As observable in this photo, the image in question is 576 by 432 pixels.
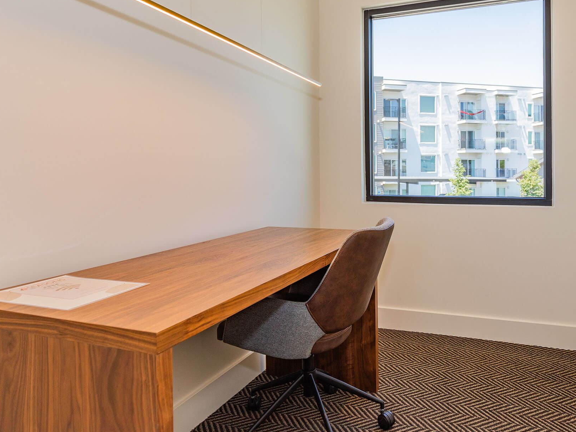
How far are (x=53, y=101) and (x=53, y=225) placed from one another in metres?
0.38

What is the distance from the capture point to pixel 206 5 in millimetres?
2059

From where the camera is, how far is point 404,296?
3.05 metres

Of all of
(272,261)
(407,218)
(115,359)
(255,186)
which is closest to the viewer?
(115,359)

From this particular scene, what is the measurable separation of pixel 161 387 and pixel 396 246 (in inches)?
92.6

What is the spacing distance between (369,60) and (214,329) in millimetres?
2124

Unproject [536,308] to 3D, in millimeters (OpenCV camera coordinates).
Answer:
(1561, 581, 2645)

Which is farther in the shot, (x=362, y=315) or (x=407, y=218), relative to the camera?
(x=407, y=218)

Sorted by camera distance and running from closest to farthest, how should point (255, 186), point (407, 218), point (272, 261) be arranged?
point (272, 261)
point (255, 186)
point (407, 218)

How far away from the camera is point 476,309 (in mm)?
2814

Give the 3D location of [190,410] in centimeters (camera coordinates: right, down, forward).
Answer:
(-40, 81, 195)

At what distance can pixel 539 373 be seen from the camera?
2.26 meters

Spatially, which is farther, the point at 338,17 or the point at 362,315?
the point at 338,17

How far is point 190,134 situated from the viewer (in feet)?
6.57

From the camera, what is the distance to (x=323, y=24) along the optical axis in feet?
10.5

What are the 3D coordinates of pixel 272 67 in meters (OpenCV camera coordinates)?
(-0.08, -0.87, 2.62)

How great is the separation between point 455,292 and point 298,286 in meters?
1.29

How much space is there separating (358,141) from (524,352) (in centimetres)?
174

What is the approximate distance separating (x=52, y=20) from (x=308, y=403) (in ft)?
5.91

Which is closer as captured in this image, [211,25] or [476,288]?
[211,25]

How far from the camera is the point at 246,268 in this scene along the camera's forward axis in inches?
58.6

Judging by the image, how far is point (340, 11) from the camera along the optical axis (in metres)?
3.14

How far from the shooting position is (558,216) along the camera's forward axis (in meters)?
2.55
